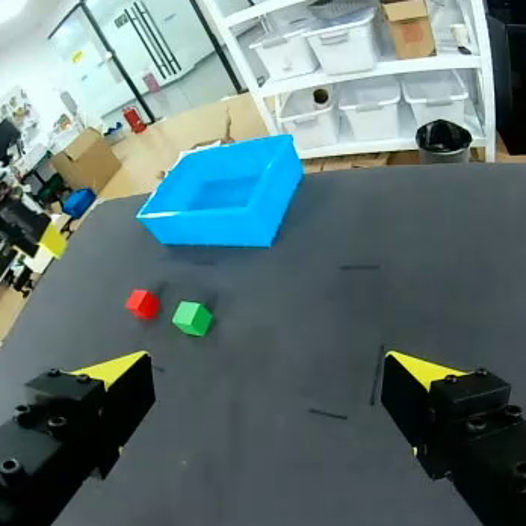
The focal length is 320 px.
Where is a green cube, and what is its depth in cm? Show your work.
Position in the image: (194, 319)
Edges: (176, 310), (210, 327)
Apparent size = √((210 − 176)² + (327 − 310)²) = 38 px
Real size ≈ 4.5 cm
Depth = focal length × real size / apparent size = 320 × 4.5 / 38 = 37.9 cm
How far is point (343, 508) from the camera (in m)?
0.18
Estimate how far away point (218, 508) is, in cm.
21.2
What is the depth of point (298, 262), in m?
0.38
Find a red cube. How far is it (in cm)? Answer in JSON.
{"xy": [142, 304], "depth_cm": 40.1}
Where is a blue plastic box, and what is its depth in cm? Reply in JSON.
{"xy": [227, 194], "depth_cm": 54.5}
